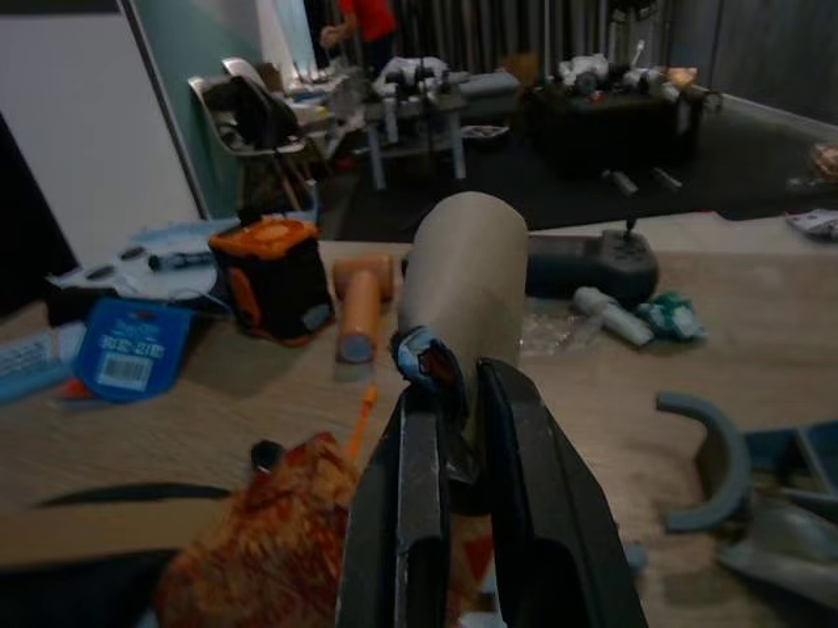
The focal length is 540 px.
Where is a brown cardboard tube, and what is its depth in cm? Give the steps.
Location: (362, 304)
Endpoints: (343, 315), (377, 318)
Size in pixels = √((377 − 343)² + (318 − 315)²) = 34 px
True size ≈ 2.6 cm
Depth = focal length × true size ÷ size in pixels = 540 × 2.6 ÷ 34 = 41.3 cm
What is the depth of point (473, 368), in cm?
10.5
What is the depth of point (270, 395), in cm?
37.5
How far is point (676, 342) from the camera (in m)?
0.37
